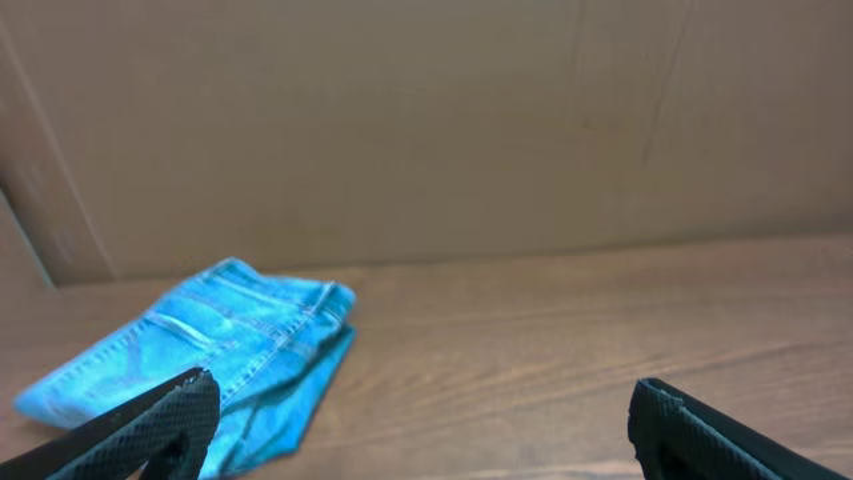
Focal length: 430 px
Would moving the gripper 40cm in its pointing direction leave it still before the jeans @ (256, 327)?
no

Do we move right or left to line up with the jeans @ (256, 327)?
left

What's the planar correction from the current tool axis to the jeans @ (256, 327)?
left 17.3cm, then down 19.9cm

